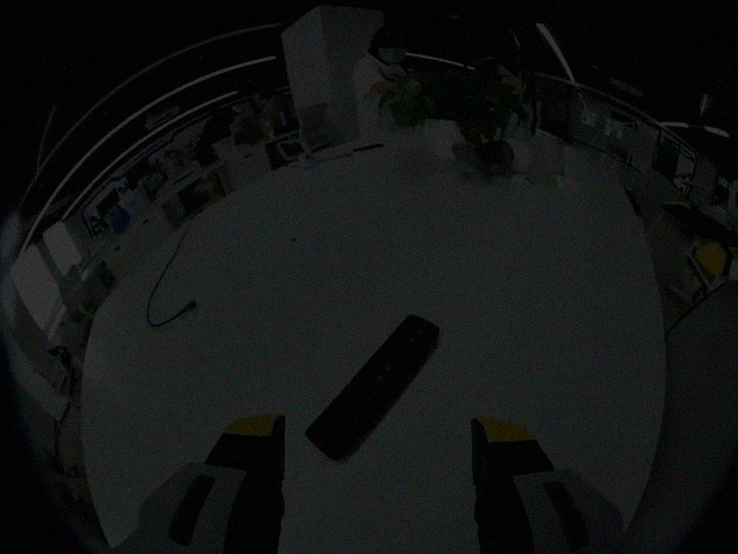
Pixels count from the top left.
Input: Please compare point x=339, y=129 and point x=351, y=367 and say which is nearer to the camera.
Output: Closer: point x=351, y=367
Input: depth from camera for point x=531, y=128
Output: It's 404 mm away.
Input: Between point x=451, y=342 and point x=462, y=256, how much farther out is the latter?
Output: Roughly 81 mm.
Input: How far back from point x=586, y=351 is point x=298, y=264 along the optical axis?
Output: Point x=298, y=264 is 152 mm farther back.
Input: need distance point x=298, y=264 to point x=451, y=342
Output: I get 239 mm.
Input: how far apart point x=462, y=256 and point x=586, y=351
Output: Roughly 197 mm in a straight line.
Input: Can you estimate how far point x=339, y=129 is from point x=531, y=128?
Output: Straight line: 2651 mm.
